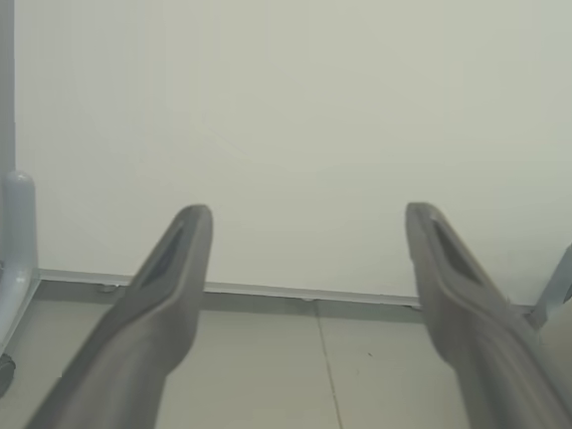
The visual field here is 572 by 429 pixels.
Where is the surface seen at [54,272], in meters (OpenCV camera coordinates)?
(-0.359, 0.089, 0.781)

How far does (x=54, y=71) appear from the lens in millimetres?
613

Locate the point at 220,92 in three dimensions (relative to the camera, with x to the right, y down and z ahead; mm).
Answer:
(-87, -165, 653)

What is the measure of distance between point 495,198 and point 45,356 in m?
0.753

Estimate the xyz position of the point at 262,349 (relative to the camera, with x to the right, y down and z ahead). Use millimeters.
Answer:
(-38, 227, 837)

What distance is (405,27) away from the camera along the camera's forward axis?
24.94 inches

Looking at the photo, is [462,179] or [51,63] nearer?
[51,63]

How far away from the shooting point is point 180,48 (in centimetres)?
61.5

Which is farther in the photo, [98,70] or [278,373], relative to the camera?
[278,373]

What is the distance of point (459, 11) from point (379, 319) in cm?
59.1

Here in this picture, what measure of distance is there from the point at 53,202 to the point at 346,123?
17.20 inches

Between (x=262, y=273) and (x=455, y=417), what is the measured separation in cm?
39.0

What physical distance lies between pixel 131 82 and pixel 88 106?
0.067 metres

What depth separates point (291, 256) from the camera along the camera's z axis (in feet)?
2.694

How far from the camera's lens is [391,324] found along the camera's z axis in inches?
37.79

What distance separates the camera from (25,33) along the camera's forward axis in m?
0.585

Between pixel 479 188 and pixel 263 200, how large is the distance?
363mm

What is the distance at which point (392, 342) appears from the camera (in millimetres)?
914

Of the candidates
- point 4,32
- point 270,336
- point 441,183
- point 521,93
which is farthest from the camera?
point 270,336

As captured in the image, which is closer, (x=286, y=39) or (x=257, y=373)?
(x=286, y=39)

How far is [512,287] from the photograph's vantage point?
0.934 meters

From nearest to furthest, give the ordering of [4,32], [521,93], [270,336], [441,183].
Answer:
[4,32] → [521,93] → [441,183] → [270,336]

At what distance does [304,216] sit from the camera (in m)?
0.781
